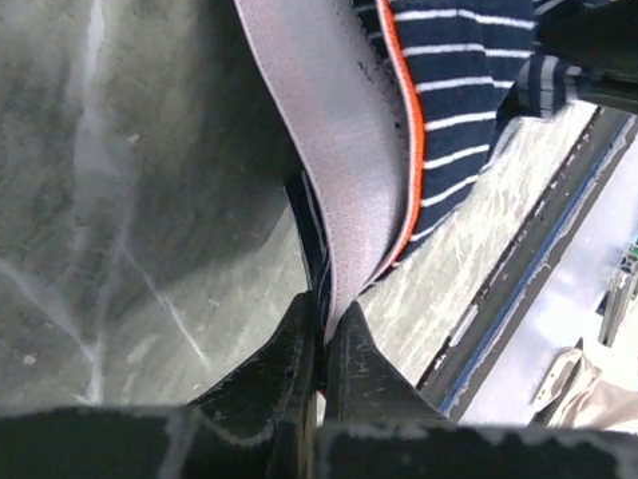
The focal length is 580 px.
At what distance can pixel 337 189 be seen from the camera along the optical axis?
10.7cm

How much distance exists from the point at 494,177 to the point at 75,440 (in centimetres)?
27.2

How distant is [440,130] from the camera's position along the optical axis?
0.352ft

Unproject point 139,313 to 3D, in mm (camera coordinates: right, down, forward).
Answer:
(-44, 18, 144)

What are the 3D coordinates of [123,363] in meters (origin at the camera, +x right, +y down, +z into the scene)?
(-0.049, 0.031, 0.148)

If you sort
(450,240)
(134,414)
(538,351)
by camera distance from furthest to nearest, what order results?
(538,351) > (450,240) > (134,414)

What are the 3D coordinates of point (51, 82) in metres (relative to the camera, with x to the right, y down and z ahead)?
(-0.047, -0.028, 0.104)

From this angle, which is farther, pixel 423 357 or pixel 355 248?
pixel 423 357

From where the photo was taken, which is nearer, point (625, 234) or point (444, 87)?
point (444, 87)

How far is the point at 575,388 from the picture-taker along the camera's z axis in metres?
1.089

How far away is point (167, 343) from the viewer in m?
0.157

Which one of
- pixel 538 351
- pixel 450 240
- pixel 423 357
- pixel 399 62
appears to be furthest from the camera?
pixel 538 351

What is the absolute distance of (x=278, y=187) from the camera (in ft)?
0.536

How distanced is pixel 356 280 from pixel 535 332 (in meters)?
0.468

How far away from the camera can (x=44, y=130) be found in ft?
0.350

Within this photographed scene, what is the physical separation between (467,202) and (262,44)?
0.181 meters

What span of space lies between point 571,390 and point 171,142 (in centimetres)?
112.0

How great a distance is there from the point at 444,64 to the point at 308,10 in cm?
2.8

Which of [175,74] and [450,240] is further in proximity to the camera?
[450,240]

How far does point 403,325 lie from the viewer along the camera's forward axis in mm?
280

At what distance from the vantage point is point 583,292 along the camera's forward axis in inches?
25.48

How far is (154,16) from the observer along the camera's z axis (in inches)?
4.42

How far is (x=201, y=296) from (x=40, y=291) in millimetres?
46
